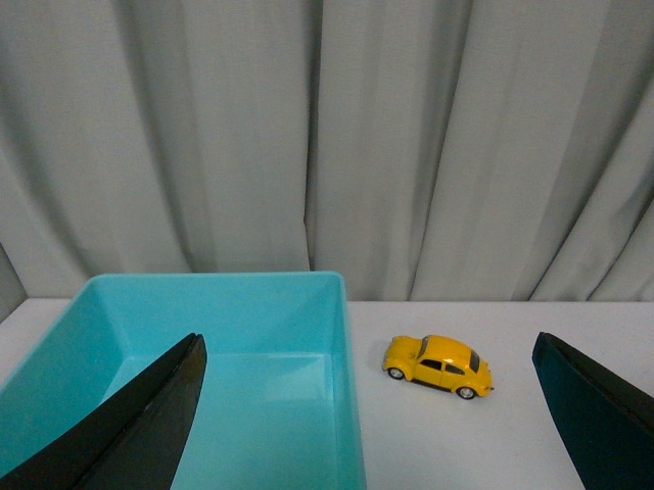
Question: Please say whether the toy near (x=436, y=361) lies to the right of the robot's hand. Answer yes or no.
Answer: Yes.

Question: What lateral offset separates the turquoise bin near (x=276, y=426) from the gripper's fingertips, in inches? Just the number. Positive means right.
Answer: -2.1

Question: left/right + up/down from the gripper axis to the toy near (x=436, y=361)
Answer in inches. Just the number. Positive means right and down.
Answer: 3.9, 8.7

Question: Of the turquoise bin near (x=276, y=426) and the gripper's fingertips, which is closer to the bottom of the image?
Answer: The turquoise bin near (x=276, y=426).

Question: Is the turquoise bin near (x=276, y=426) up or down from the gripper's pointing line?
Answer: down

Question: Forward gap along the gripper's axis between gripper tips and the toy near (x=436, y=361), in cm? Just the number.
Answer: 21.0

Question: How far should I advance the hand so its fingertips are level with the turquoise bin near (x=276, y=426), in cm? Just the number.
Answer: 16.2

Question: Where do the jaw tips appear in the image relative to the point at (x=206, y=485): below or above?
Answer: Above.

